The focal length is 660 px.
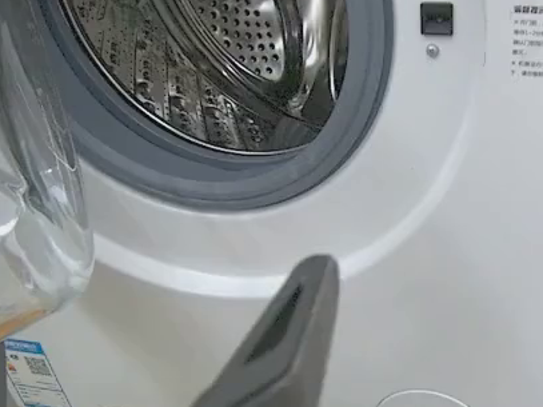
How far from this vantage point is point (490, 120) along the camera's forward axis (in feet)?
1.45

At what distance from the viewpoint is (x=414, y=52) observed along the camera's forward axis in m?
0.46

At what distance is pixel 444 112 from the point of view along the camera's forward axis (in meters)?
0.47

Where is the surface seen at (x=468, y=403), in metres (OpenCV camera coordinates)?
(0.179, 0.187, 0.585)

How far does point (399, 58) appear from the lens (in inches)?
18.50

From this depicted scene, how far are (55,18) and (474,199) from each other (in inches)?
15.63

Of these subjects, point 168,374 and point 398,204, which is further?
point 168,374

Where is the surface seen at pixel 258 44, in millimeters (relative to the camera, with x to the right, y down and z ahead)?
(-13, -204, 890)

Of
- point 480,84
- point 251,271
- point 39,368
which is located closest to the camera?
point 480,84

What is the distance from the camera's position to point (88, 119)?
63.5cm

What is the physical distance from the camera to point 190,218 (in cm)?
62.5

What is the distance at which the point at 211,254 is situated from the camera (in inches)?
24.99

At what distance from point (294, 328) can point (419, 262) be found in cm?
44.3

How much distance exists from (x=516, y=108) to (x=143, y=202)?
1.154 ft

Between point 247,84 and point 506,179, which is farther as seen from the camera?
point 247,84

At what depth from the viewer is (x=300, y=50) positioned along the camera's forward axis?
0.90m

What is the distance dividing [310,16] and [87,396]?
52.4 centimetres

